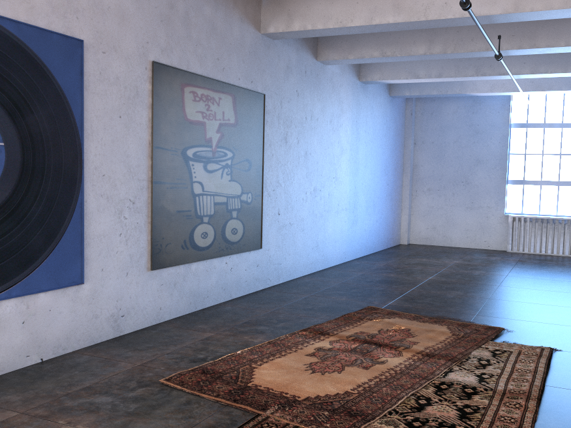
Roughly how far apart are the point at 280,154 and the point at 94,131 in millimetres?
3543

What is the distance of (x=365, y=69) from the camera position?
1107cm

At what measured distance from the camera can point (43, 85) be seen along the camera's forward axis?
479 centimetres

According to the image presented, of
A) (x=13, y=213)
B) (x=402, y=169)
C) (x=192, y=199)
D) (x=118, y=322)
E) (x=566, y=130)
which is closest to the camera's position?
(x=13, y=213)

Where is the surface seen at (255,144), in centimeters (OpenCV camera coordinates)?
(-40, -92, 776)

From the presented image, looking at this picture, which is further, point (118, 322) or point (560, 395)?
point (118, 322)

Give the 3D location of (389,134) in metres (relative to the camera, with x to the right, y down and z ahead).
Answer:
(2.35, -1.80, 13.00)

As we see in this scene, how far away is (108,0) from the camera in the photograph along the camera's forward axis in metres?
5.36

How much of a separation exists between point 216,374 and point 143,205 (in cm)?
210

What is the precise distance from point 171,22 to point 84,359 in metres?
3.46

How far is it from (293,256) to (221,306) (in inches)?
85.5

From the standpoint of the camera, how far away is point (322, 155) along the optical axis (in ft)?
31.9

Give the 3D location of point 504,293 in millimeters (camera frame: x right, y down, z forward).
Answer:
(3147, 1147, 8083)

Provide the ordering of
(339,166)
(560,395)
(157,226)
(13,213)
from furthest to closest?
(339,166) > (157,226) > (13,213) > (560,395)

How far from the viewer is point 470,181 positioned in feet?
44.8

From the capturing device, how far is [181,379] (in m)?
4.43

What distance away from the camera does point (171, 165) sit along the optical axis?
623cm

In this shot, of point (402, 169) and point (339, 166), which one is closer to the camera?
point (339, 166)

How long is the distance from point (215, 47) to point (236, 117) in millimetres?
887

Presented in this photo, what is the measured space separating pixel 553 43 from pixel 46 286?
6.96 metres

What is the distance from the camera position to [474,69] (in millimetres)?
10126

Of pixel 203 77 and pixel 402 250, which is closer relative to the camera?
pixel 203 77

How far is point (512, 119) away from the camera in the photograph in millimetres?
13277
